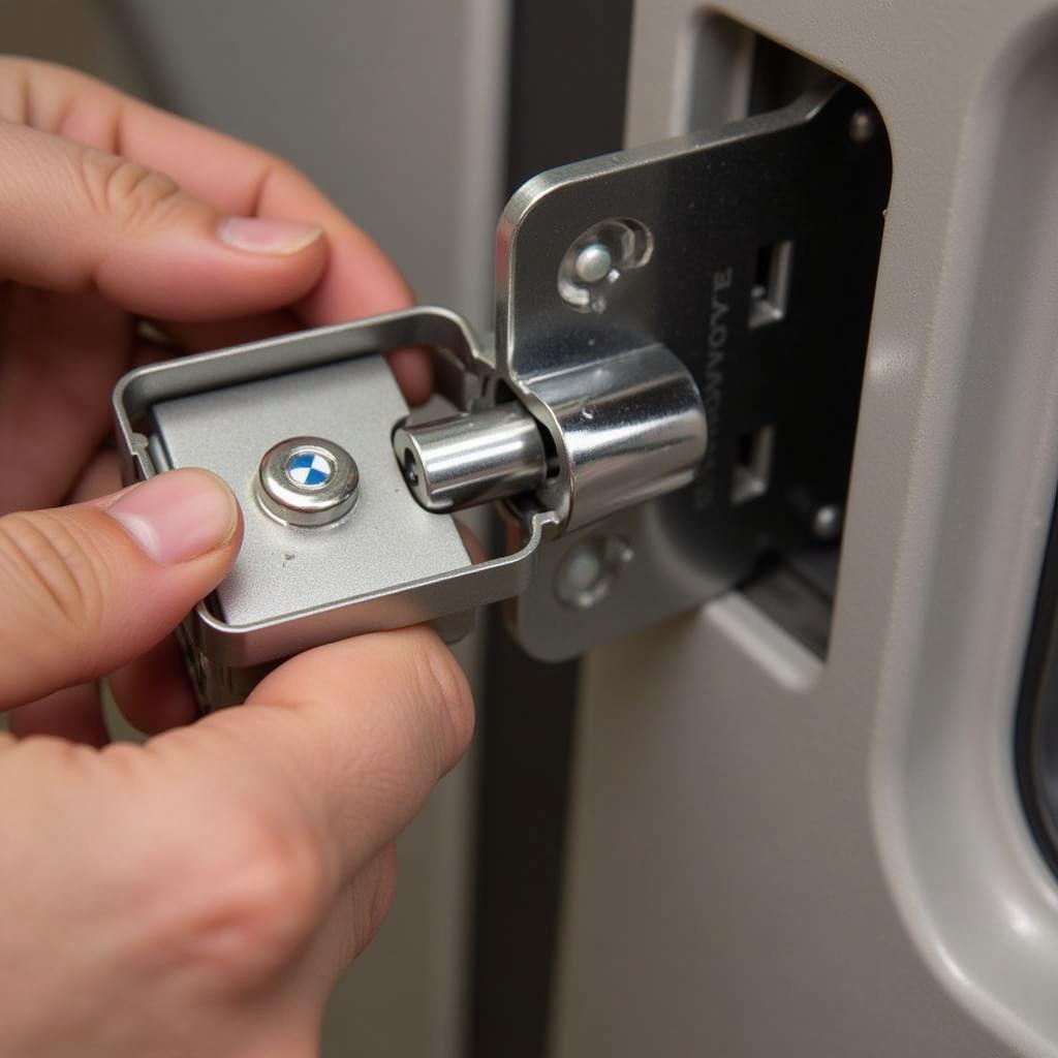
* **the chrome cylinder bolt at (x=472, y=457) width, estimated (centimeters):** 1.1
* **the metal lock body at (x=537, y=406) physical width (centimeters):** 5.5
